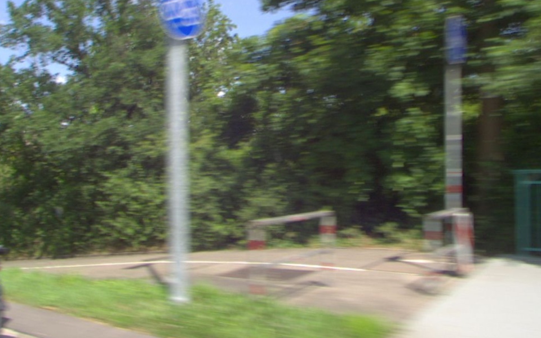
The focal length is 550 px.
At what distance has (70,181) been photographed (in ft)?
53.6

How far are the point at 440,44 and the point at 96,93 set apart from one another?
9.68 meters

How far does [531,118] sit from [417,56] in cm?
242

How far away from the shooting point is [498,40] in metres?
8.39

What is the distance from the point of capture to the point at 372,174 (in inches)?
485

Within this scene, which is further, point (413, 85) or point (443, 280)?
point (413, 85)

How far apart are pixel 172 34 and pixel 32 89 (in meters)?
11.7

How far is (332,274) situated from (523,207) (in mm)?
3308

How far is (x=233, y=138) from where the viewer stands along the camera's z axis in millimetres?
12488

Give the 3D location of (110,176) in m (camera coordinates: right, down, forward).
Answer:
(-4.15, 0.17, 14.07)

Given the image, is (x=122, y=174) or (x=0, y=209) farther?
(x=122, y=174)

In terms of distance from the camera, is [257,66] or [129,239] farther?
[129,239]

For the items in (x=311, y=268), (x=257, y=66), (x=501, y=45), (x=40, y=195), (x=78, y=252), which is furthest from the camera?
(x=40, y=195)

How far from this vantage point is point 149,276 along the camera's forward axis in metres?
8.21

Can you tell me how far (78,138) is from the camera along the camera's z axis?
1377 centimetres

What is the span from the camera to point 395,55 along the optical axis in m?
9.69

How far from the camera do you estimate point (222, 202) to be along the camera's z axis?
39.9 feet

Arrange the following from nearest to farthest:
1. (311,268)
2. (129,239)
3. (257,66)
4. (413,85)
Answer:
(311,268), (413,85), (257,66), (129,239)

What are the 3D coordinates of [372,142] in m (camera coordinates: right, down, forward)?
(1.91, -0.47, 10.61)

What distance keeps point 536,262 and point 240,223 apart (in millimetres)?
5553

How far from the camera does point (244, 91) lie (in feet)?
34.9

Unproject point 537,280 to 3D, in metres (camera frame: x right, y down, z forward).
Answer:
(3.38, 1.36, 7.30)

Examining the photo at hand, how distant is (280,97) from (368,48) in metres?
2.37
